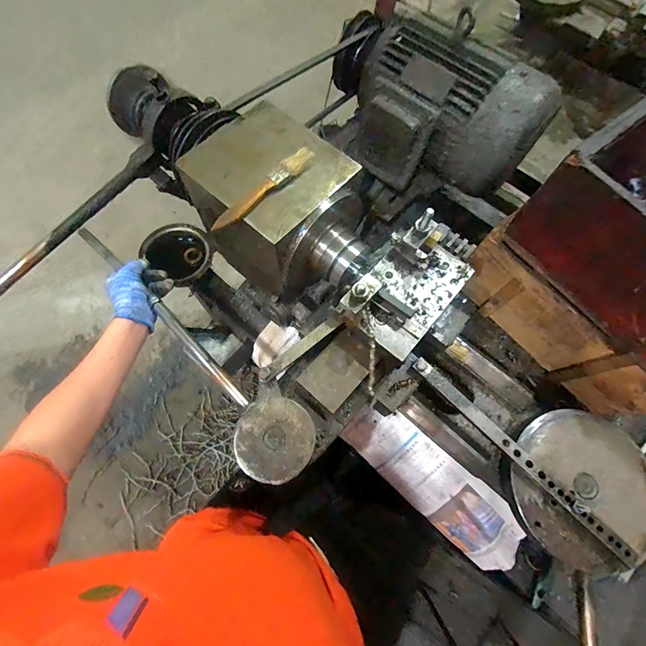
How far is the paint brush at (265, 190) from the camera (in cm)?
38.1
